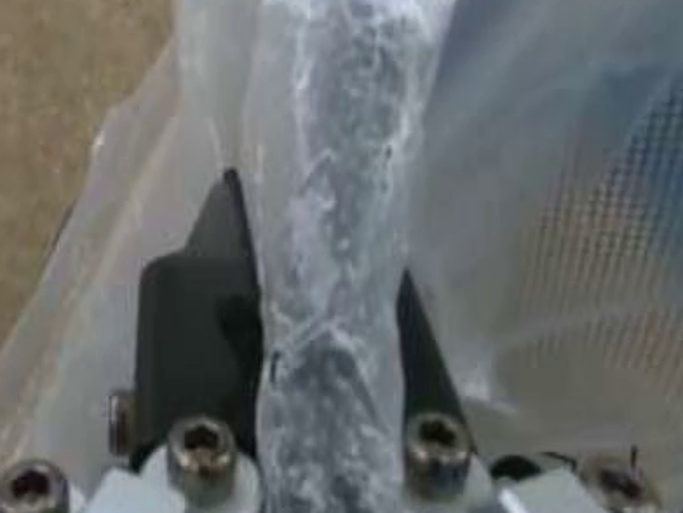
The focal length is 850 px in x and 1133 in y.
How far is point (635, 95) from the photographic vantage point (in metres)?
0.215

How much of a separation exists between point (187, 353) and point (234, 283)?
0.042 feet

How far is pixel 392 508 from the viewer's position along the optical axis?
95mm

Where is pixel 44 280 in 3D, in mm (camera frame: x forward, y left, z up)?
(385, 141, -8)

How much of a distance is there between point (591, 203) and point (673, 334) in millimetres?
42

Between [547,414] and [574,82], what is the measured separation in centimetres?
10.0

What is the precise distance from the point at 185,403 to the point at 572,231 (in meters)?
0.163

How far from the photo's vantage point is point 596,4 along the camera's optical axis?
0.188 meters

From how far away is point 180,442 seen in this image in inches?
3.82

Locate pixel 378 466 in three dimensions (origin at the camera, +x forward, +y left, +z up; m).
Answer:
(0.097, -0.004, -0.018)

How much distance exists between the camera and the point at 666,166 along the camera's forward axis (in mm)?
229

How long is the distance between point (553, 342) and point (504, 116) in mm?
83

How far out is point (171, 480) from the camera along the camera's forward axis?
0.097 meters

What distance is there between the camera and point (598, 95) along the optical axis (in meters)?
0.213

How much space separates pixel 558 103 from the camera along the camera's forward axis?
0.691 feet

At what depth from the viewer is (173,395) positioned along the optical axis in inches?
4.17

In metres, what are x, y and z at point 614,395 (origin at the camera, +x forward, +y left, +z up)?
(0.271, -0.080, -0.031)
